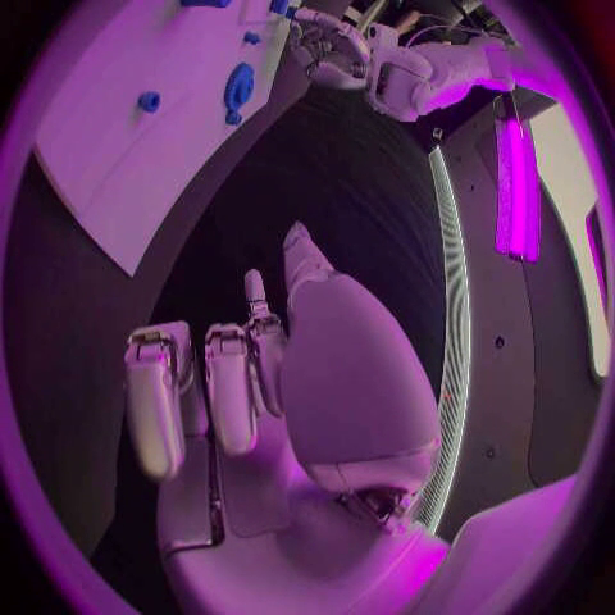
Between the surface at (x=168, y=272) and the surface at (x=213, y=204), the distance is 0.14 metres.
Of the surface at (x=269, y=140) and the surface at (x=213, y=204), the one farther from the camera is the surface at (x=269, y=140).
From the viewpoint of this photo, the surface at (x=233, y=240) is 0.32 metres away.
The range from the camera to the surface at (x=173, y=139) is 0.12 metres.
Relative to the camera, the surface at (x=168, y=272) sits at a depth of 0.26 metres.
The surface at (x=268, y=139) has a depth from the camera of 0.38 metres.
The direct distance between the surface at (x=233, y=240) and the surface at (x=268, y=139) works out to 0.27 metres.
